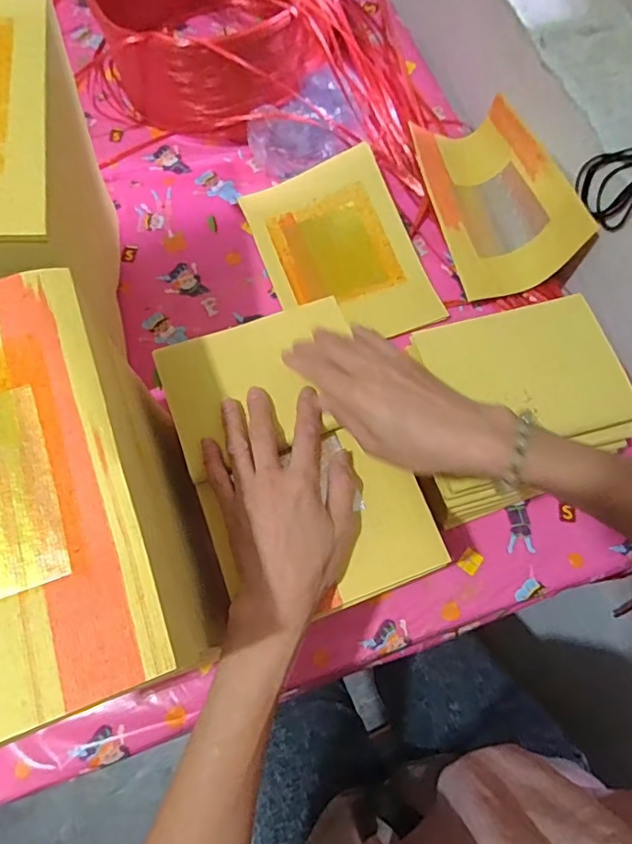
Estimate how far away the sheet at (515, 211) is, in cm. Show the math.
Opposite edges: (493, 100), (557, 272)
True size ≈ 20.6 cm
Size in the image = √((557 − 493)² + (272 − 100)²) = 184 px
Focal length ≈ 530 px
Depth = focal length × true size ÷ size in the image = 530 × 20.6 ÷ 184 = 59.3 cm
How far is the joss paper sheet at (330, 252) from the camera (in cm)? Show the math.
Opposite edges: (314, 167), (392, 338)
True size ≈ 20.9 cm
Size in the image = √((392 − 314)² + (338 − 167)²) = 188 px
Depth = focal length × true size ÷ size in the image = 530 × 20.9 ÷ 188 = 58.9 cm
